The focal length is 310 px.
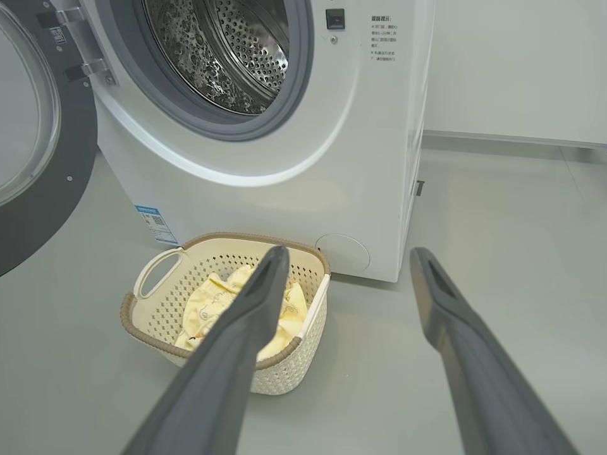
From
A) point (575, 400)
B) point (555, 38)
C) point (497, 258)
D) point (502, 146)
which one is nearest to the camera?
point (575, 400)

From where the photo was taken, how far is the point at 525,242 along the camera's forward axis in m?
0.646

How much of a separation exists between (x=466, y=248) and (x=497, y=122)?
479 mm

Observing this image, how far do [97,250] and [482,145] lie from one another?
1173 millimetres

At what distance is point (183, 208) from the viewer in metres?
0.639

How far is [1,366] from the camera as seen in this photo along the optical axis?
0.595 meters

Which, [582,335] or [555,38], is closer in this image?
[582,335]

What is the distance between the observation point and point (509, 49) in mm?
755

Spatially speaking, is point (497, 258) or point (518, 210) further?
point (518, 210)

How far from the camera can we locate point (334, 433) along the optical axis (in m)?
0.426

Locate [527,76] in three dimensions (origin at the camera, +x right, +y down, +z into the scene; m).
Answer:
(0.608, -0.414, 0.776)

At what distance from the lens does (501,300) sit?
0.545m

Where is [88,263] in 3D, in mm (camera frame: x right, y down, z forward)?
(-506, 84, 781)

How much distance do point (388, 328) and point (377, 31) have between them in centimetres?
44.6

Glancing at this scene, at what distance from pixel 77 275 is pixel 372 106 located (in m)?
0.754

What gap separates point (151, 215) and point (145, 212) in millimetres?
16

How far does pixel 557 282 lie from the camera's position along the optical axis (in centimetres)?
55.4

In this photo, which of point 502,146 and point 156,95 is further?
point 502,146

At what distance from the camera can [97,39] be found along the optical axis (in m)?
0.472

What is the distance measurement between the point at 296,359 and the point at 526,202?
0.718 m

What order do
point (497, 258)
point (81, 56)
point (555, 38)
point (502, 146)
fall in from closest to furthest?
1. point (81, 56)
2. point (497, 258)
3. point (555, 38)
4. point (502, 146)

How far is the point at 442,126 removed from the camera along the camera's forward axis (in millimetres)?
946

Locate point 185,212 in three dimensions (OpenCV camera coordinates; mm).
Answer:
(-232, -31, 644)
